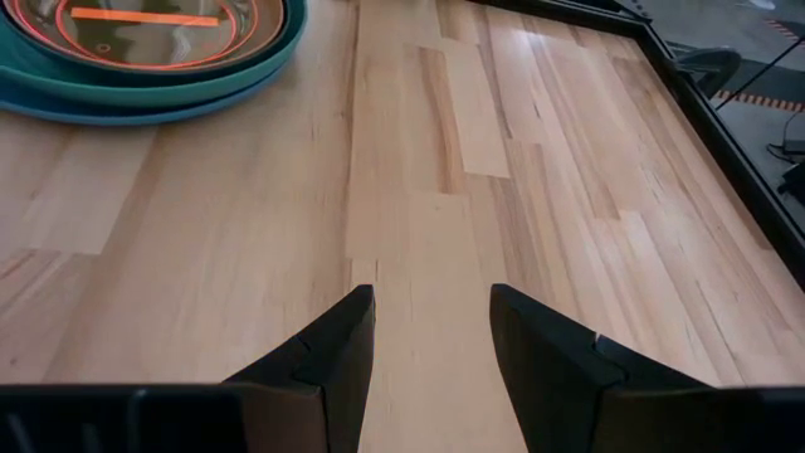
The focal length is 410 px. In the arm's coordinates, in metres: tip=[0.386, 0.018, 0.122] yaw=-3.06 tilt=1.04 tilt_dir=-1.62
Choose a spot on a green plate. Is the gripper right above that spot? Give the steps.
Green plate: pixel (38, 71)
Going straight down, the gripper lands at: (364, 419)
Gap right in the picture ≈ -0.234 m
Gap up in the picture ≈ 0.196 m
Picture right, in the arm's axes = (cos(yaw), sin(yaw)) = (cos(-3.06), sin(-3.06)) = (-0.997, -0.082)
Picture up, in the arm's axes = (-sin(yaw), cos(yaw)) = (0.082, -0.997)
Move = gap right × picture right + gap up × picture up = -0.234 × (-0.997, -0.082) + 0.196 × (0.082, -0.997) = (0.249, -0.176) m
Target = tip + move = (0.386, 0.018) + (0.249, -0.176) = (0.635, -0.158) m
Length of the move = √(0.249² + (-0.176)²) = 0.305 m
Lined up (within 0.02 m)? 0.305 ≥ 0.02, so no
